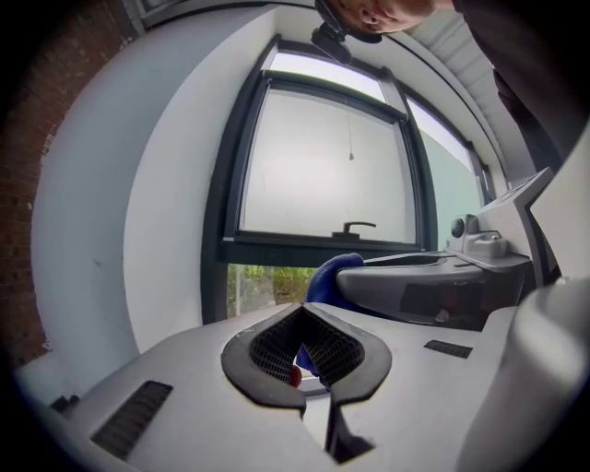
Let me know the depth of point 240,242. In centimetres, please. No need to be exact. About 41 cm.
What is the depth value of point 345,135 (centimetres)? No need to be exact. About 60 cm.
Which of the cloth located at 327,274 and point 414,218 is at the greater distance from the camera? Point 414,218.
